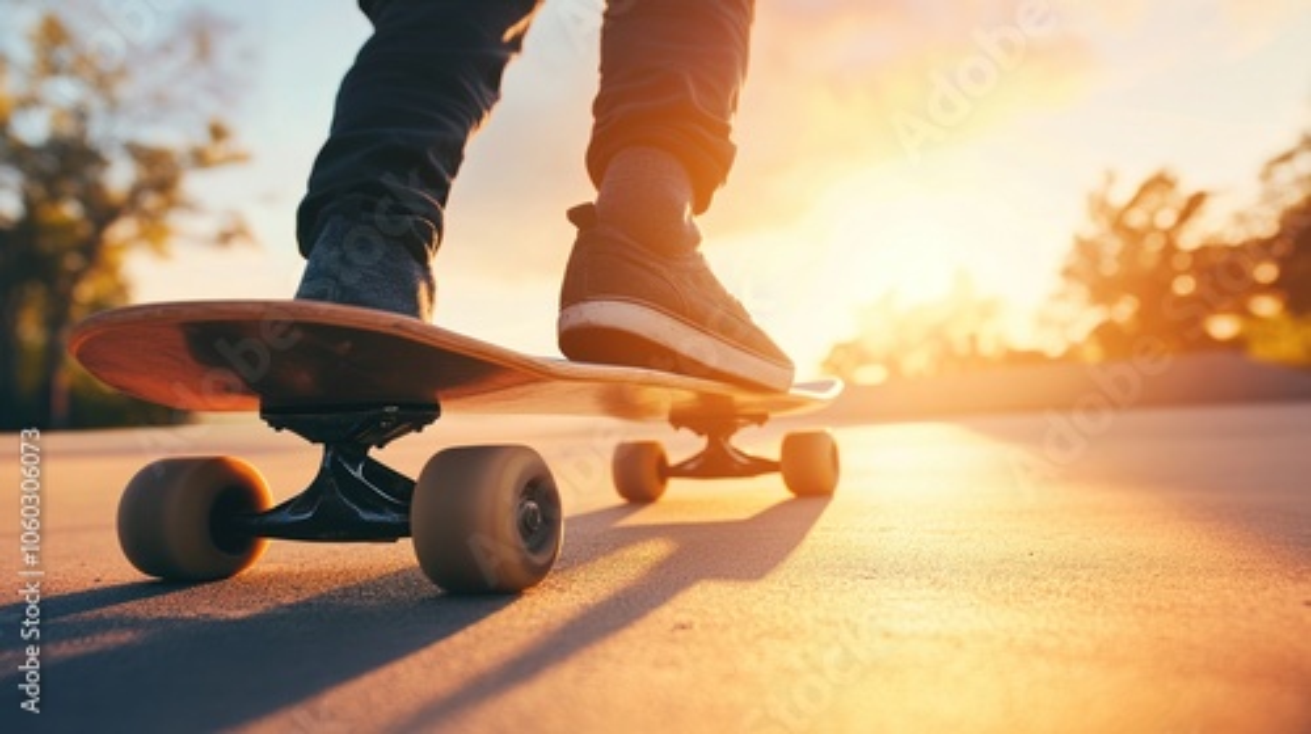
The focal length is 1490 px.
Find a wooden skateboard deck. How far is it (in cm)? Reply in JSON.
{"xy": [378, 365], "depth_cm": 82.5}
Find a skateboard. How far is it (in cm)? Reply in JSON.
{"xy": [394, 402], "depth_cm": 89.0}
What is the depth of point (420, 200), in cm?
90.2
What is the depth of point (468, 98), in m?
0.941
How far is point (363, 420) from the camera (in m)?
0.887
